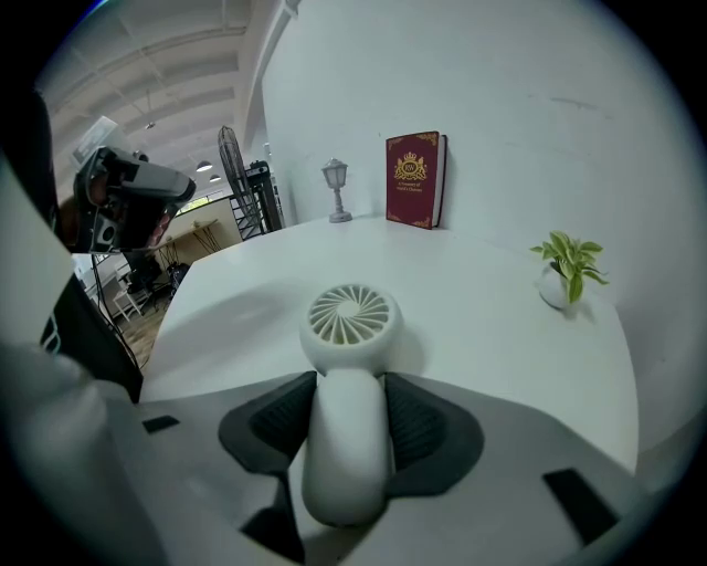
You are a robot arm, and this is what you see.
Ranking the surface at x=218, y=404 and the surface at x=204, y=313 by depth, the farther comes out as the surface at x=204, y=313.
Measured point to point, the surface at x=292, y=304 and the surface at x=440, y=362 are 16.0 cm apart.
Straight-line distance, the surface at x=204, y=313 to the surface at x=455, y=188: 52.0 cm.
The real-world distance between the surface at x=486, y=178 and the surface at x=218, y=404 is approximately 46.3 cm.
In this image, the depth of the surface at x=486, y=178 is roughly 24.5 cm.
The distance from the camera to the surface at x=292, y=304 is 18.6 cm.
